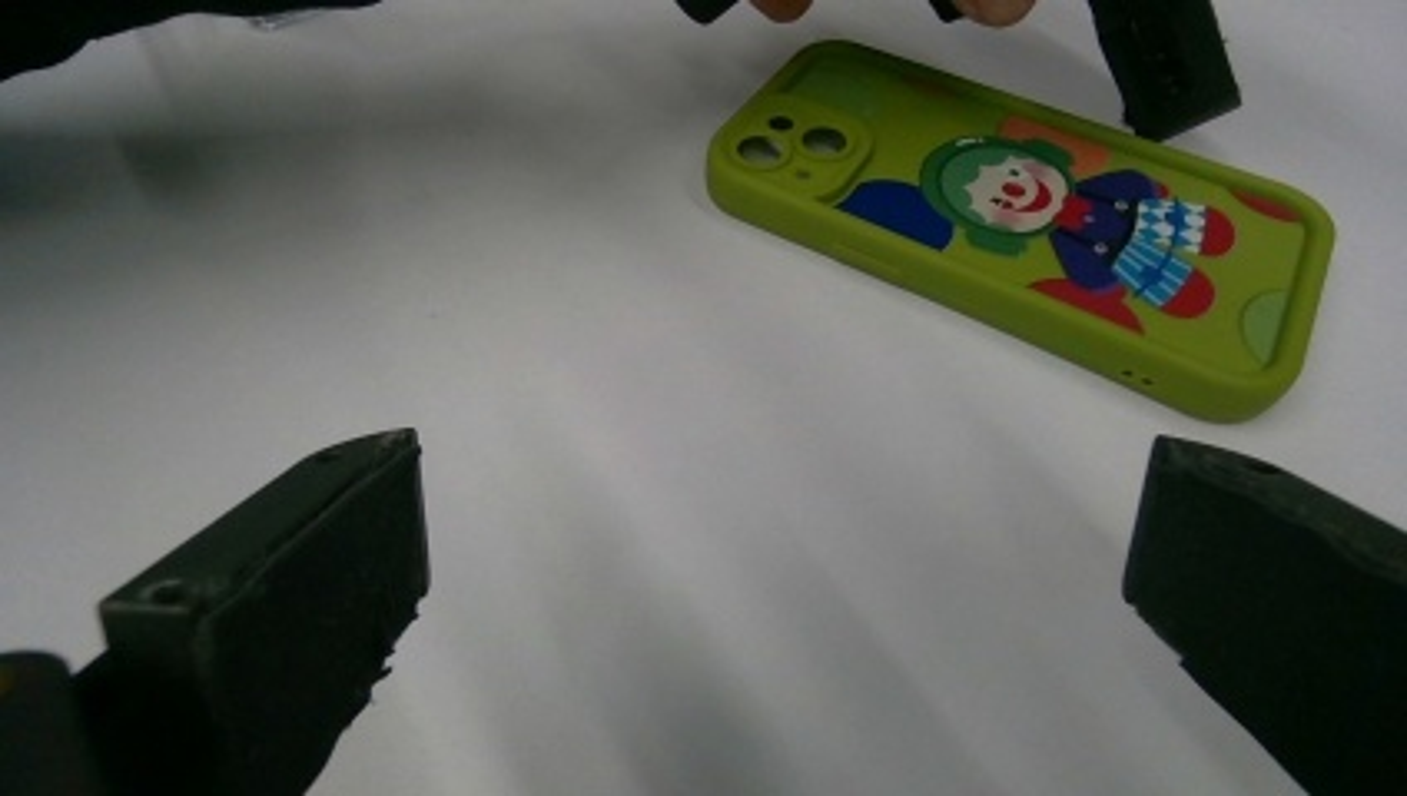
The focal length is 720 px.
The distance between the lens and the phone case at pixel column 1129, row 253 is 177 mm.
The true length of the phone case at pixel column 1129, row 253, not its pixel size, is 150 mm.
